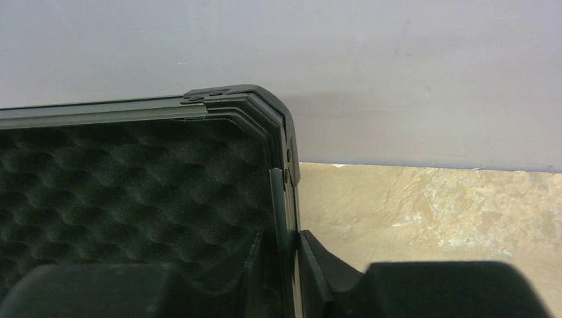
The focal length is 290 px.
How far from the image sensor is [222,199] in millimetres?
136

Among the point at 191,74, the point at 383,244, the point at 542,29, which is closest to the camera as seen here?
the point at 542,29

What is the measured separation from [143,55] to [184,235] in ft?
0.454

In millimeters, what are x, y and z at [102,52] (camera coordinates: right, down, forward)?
(-134, -81, 208)

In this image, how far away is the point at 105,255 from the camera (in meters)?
0.166

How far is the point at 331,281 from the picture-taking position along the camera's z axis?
0.072 m

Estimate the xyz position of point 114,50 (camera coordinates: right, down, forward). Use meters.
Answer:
(-0.123, -0.081, 0.205)

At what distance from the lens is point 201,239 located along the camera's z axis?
5.90 inches

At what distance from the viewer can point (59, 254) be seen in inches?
6.75

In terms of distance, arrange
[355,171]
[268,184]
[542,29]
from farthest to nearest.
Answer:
[355,171], [542,29], [268,184]

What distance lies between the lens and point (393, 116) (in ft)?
0.765

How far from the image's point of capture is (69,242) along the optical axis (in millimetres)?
166

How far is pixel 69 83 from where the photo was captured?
0.813 feet

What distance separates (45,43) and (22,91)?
0.097 meters

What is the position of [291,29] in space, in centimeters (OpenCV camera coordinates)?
(0.4, -8.0, 17.2)

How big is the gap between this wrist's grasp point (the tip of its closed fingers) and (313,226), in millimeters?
141

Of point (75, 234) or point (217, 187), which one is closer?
point (217, 187)

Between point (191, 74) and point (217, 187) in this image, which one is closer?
point (217, 187)

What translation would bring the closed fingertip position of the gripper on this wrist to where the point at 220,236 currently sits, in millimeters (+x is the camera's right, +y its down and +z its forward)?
(-31, 2, 1)

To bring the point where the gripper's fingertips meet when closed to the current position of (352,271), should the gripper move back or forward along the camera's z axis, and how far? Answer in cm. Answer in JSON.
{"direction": "back", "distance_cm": 6.2}

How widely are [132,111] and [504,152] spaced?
29.3 cm

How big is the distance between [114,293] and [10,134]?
154 millimetres

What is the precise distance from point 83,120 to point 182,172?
0.046m

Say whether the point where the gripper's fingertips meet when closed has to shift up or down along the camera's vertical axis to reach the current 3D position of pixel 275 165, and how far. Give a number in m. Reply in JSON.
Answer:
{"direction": "up", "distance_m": 0.035}

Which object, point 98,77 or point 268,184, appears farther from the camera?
point 98,77

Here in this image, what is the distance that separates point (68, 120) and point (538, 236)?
0.346 metres

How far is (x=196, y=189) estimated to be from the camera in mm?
135
